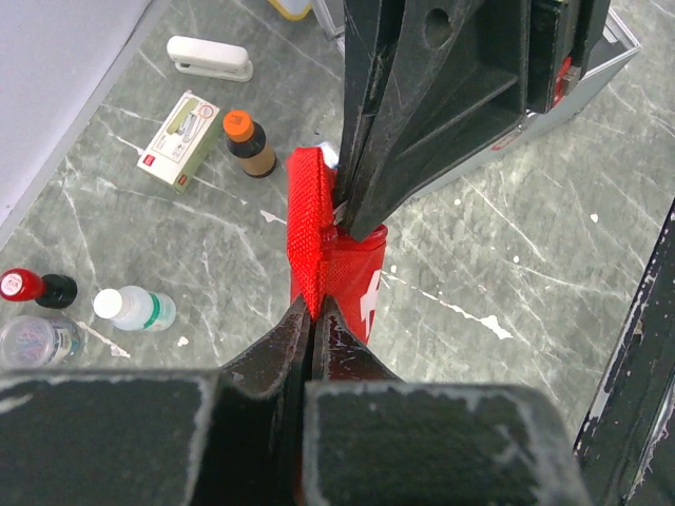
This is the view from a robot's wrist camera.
Operator: What's the depth to the point at column 117, row 157?
Robot: roughly 0.533 m
Operator: Let me know the depth of the point at column 29, row 33.
Robot: roughly 0.464 m
Operator: What is the direct line distance between the point at column 239, row 197 and the point at column 108, row 341?
Robot: roughly 0.231 m
Operator: What's the spatial distance between the point at column 29, row 33 and the point at column 141, row 273?
Robot: roughly 0.298 m
Operator: How far does the point at column 108, row 341 lie from the point of view of this shot?
Robot: roughly 0.485 m
